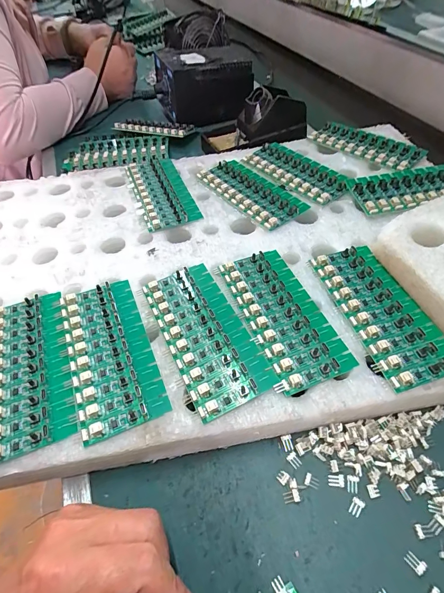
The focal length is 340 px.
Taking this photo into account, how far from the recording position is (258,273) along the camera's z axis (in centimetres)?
32.0

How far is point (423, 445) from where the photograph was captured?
0.25 m

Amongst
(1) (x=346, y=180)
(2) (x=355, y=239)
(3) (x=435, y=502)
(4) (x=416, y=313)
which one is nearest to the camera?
(3) (x=435, y=502)

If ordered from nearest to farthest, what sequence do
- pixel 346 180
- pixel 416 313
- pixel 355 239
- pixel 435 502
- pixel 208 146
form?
pixel 435 502 → pixel 416 313 → pixel 355 239 → pixel 346 180 → pixel 208 146

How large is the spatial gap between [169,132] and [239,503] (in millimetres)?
527

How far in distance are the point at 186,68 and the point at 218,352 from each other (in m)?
0.50

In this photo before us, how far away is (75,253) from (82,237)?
0.92 inches

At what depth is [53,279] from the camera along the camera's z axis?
333 mm

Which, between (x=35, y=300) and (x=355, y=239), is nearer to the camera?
(x=35, y=300)

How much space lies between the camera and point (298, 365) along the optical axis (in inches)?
10.21

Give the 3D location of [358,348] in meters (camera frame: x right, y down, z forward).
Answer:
(0.107, 0.040, 0.268)

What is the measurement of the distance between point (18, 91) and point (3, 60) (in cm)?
4.1

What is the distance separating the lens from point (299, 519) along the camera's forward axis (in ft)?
0.75

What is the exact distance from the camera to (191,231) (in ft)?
1.22

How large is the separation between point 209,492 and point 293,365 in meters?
0.11

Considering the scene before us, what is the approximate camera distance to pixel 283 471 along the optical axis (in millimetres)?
246

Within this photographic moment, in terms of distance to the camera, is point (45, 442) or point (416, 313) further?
point (416, 313)

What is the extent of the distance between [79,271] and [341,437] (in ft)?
0.91

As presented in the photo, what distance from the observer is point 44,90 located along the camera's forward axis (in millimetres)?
561

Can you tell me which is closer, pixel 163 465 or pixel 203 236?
pixel 163 465

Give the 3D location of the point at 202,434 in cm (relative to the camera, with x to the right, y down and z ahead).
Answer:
(-1.4, 9.4, 23.4)

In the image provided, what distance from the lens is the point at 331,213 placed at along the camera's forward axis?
37.4cm

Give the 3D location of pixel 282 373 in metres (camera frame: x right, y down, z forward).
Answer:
(0.045, 0.057, 0.255)
